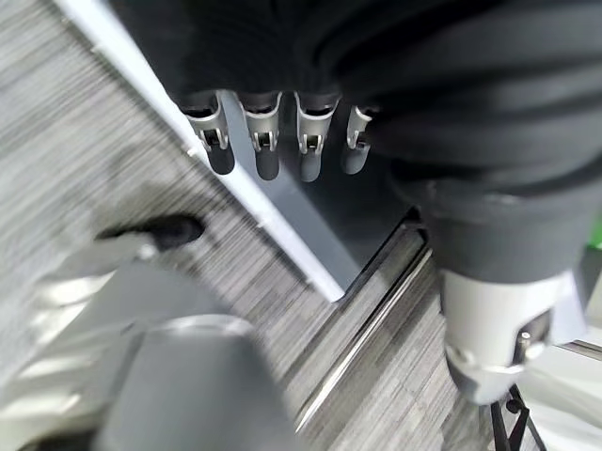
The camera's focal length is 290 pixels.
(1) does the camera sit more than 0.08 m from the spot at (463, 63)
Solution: No
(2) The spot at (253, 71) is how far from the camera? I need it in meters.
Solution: 0.08 m
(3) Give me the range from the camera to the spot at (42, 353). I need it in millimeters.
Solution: 157 mm
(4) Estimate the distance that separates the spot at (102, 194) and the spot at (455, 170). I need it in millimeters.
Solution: 612 mm
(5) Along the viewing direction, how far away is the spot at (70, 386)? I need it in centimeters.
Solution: 14 cm
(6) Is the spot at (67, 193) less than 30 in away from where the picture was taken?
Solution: Yes
